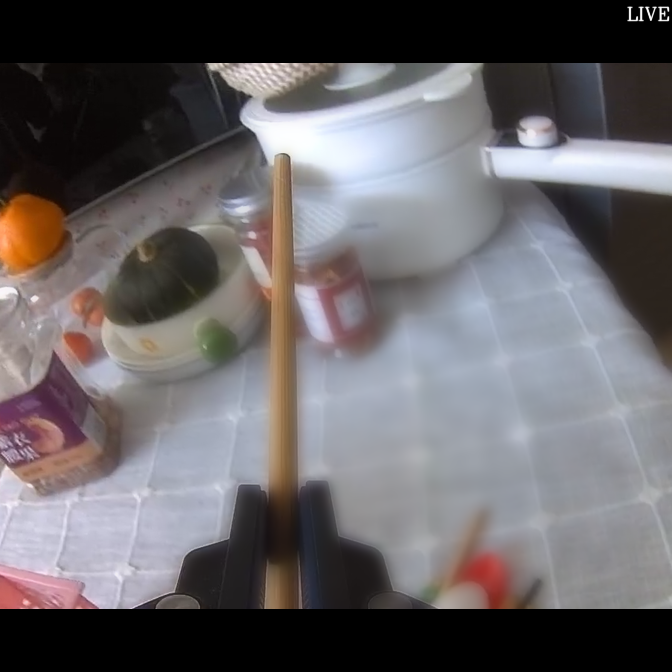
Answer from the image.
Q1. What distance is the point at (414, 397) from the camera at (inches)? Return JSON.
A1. {"value_in": 16.5}

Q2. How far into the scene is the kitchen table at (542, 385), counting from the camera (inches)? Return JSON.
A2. {"value_in": 15.3}

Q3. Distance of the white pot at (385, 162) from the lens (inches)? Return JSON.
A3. {"value_in": 17.2}

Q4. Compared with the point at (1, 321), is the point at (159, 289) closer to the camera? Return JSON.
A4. {"value": false}

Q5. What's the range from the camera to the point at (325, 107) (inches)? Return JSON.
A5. {"value_in": 17.2}

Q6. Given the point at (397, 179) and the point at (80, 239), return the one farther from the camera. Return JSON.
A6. {"value": "point at (80, 239)"}

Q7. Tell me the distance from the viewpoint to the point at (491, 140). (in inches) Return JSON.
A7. {"value_in": 18.4}

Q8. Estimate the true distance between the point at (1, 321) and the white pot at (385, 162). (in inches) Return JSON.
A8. {"value_in": 13.2}

